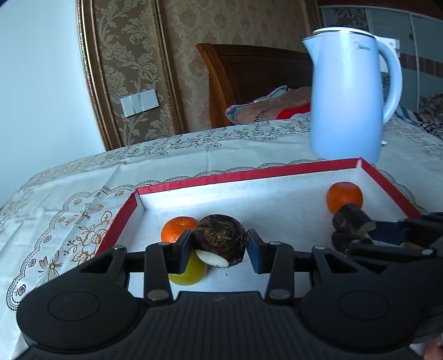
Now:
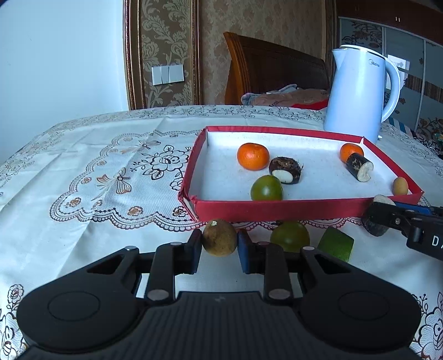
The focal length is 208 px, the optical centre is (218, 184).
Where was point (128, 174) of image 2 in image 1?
[60, 260]
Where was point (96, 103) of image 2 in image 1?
[71, 146]
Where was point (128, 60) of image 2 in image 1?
[93, 96]
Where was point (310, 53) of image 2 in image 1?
[296, 49]
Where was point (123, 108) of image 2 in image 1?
[99, 147]
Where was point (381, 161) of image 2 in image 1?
[386, 194]
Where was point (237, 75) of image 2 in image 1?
[218, 88]
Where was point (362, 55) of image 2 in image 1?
[343, 39]
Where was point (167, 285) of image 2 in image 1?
on the gripper
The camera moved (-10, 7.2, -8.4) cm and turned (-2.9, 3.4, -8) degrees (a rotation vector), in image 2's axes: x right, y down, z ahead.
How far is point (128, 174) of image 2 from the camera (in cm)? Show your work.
Same point in image 1: (60, 260)
Lens distortion: too large to triangulate
Depth ≈ 27.4 cm
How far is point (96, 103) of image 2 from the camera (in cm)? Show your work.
Same point in image 1: (71, 146)
Lens distortion: too large to triangulate
Depth ≈ 76.0 cm
